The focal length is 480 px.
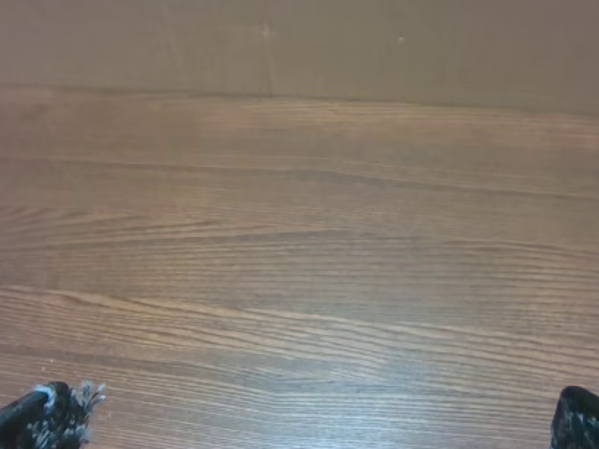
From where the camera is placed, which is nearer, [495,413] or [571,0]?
[495,413]

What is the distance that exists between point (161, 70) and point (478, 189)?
1.704ft

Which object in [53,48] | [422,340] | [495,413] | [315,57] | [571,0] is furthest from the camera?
[53,48]

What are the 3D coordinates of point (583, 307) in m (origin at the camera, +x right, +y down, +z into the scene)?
(0.323, 0.095, 0.520)

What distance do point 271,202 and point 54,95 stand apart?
1.467 feet

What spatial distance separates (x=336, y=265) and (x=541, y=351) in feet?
0.809

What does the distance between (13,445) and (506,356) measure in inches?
20.07

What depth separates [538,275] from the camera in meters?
0.548

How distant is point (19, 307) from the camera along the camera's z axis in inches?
22.64

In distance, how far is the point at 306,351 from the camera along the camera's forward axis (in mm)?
516

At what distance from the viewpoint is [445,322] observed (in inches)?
20.60

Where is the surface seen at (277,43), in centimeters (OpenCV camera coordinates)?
(-3.1, -26.5, 70.2)

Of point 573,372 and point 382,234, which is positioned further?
point 382,234

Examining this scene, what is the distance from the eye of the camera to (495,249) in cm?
57.5

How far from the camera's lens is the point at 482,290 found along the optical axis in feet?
1.783

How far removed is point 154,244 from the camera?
615mm

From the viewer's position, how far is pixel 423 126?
0.712m

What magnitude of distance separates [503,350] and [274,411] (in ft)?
0.825

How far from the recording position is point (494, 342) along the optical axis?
0.504 meters

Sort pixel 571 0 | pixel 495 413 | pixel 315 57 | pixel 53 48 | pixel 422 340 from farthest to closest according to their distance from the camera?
pixel 53 48
pixel 315 57
pixel 571 0
pixel 422 340
pixel 495 413

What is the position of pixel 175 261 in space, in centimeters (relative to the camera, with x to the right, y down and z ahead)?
(-15.4, 4.6, 59.9)

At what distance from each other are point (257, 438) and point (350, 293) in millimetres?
187

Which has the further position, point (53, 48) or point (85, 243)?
point (53, 48)
